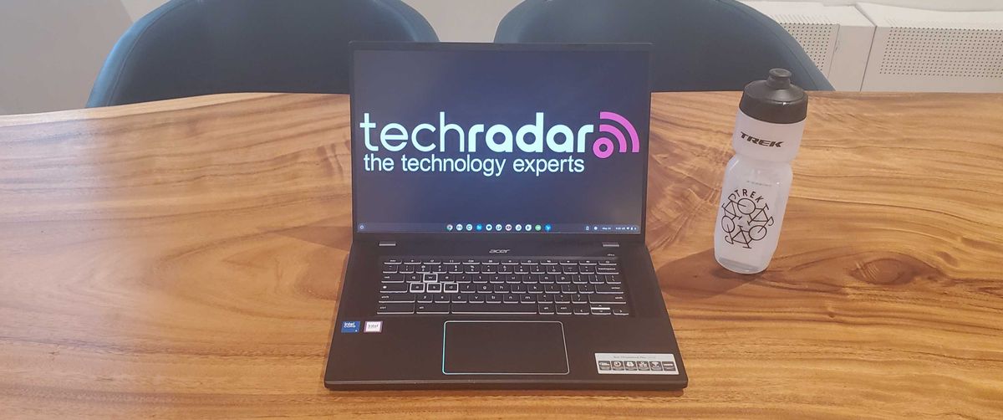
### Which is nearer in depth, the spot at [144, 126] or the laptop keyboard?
laptop keyboard

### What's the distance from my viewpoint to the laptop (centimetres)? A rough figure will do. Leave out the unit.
125

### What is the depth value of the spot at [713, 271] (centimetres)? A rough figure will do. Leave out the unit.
124

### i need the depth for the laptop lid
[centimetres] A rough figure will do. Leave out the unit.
123

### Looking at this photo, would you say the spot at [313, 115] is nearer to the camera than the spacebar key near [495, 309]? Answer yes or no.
No.

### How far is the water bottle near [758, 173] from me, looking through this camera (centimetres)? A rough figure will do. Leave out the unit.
118

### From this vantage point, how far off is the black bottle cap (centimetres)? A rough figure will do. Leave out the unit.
112

